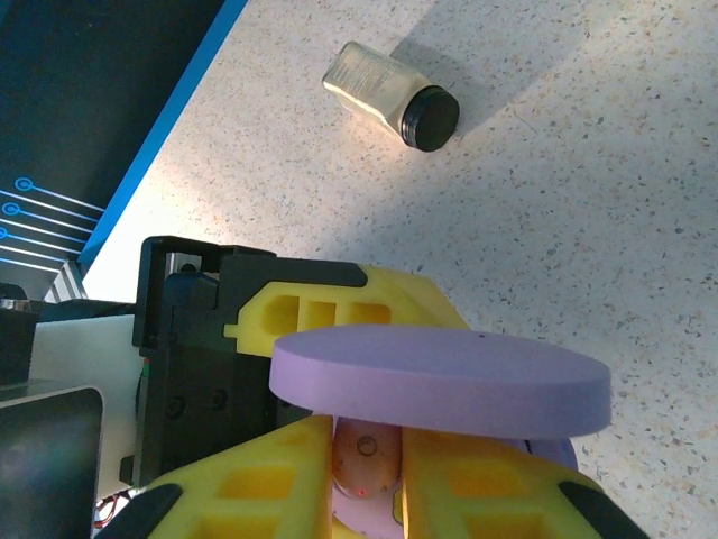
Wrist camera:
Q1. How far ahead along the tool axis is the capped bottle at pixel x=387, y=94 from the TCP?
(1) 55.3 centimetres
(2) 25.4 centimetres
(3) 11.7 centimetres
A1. (2)

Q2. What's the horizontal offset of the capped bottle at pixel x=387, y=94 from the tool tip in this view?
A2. 1.6 centimetres to the right.

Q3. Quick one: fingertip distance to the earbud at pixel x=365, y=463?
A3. 0.7 centimetres.

